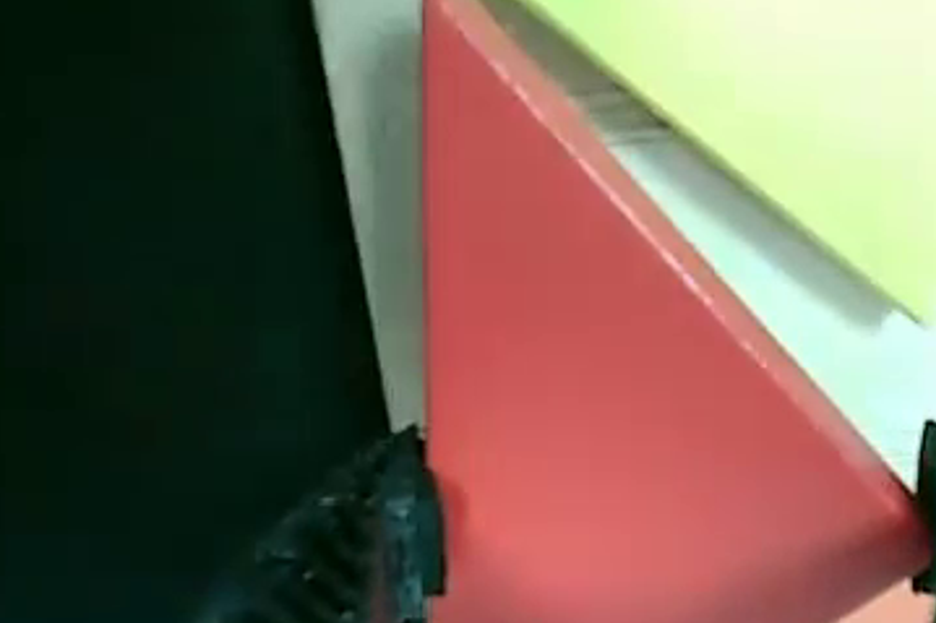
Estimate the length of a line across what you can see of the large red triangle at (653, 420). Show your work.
Real size ≈ 4.3 cm
Edges: (428, 423), (843, 418)
Size in the image = √((843 - 428)² + (423 - 418)²) = 415 px
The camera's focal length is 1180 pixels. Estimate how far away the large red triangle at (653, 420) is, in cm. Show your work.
Distance = focal length × real size / size in the image = 1180 × 4.3 / 415 = 12.2 cm
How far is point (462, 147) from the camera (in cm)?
11.2
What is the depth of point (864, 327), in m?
0.138
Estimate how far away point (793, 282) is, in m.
0.135
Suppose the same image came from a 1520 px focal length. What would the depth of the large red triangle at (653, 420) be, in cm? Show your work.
Distance = focal length × real size / size in the image = 1520 × 4.3 / 415 = 15.7 cm
